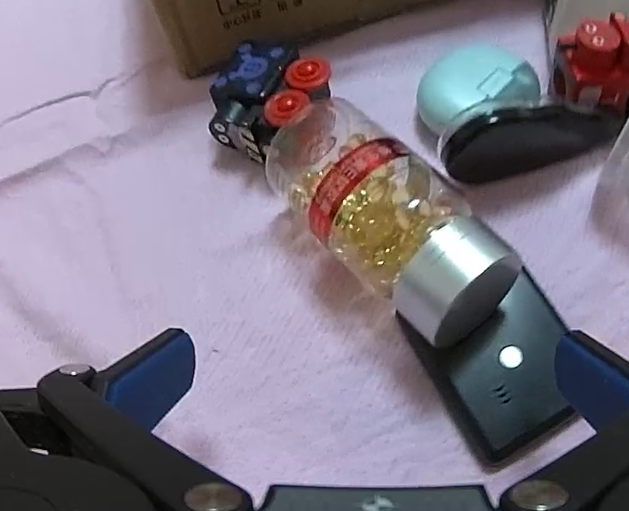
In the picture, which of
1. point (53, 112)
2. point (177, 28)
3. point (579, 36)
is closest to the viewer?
point (579, 36)

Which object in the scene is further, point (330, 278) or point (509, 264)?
point (330, 278)

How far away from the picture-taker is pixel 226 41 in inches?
10.10

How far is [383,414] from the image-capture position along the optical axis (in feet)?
0.60

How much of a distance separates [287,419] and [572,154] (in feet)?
0.53

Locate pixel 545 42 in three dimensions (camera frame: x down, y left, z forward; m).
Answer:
(-0.111, -0.120, 0.255)

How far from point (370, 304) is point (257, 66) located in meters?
0.11

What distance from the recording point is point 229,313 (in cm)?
20.7

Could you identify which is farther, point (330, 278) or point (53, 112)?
point (53, 112)

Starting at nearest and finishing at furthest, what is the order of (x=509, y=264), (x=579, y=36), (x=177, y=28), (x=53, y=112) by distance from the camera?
(x=509, y=264) < (x=579, y=36) < (x=177, y=28) < (x=53, y=112)

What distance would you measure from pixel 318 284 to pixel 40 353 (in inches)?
4.73

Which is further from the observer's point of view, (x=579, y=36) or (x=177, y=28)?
(x=177, y=28)

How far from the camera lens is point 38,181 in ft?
0.82

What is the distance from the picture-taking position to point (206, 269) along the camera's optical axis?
8.55 inches

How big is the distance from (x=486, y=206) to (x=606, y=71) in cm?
7.9

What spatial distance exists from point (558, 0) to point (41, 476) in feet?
0.86

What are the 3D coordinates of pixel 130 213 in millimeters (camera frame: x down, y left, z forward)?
(-17, 82, 234)

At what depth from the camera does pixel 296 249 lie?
8.52 inches

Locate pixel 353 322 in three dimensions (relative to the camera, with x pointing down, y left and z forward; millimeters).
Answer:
(24, -14, 199)

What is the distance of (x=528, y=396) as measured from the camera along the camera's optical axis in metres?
0.17

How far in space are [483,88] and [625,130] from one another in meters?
0.07

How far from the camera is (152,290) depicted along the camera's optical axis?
0.21 metres

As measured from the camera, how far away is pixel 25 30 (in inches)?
12.56
